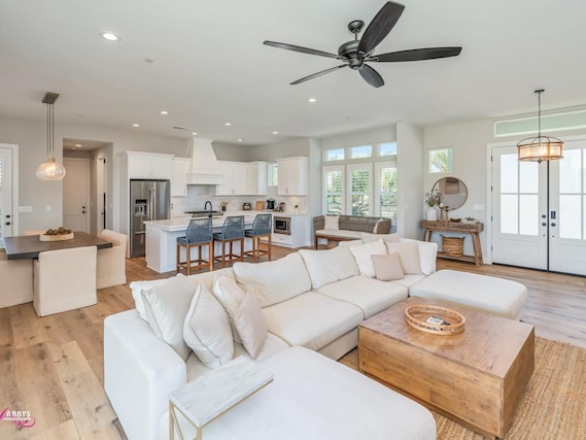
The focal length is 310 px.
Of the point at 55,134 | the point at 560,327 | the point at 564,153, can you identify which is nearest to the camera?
the point at 560,327

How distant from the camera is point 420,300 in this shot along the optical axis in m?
3.04

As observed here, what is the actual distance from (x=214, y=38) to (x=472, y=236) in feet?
18.9

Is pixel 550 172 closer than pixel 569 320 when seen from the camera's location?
No

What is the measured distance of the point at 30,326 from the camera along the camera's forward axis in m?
3.40

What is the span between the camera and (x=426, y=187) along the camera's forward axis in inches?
273

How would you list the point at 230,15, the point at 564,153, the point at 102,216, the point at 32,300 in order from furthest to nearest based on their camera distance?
the point at 102,216, the point at 564,153, the point at 32,300, the point at 230,15

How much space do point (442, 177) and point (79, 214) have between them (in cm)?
954

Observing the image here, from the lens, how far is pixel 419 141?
681cm

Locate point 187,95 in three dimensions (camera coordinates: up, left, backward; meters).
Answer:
(1.85, 1.55, -4.66)

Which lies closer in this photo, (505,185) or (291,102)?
(291,102)

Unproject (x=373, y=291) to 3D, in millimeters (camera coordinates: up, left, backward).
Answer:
(-723, -819, -3165)

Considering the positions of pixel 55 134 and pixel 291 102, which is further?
pixel 55 134

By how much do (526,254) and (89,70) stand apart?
24.4ft

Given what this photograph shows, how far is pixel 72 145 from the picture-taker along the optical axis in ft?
25.8

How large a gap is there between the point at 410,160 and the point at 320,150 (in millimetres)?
2813

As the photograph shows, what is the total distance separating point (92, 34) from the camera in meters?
2.90

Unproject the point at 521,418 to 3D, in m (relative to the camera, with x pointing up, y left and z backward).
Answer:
(-1.27, -1.47, -1.98)

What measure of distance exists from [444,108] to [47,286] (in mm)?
6295

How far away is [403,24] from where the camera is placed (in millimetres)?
2697

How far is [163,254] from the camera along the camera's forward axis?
5.61 meters

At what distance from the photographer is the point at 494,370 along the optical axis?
1.80 metres

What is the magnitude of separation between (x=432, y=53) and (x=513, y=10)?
0.75 metres
